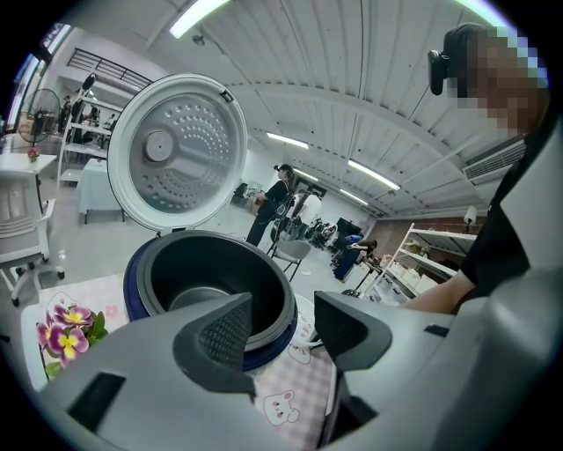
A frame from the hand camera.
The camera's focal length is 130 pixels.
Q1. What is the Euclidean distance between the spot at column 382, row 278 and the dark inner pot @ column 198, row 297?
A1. 2.91m

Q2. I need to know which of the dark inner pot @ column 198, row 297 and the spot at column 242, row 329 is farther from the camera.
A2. The dark inner pot @ column 198, row 297

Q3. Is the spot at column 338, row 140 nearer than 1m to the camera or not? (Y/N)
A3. N

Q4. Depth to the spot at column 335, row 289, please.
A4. 2.80m

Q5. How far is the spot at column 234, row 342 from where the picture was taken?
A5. 0.07m

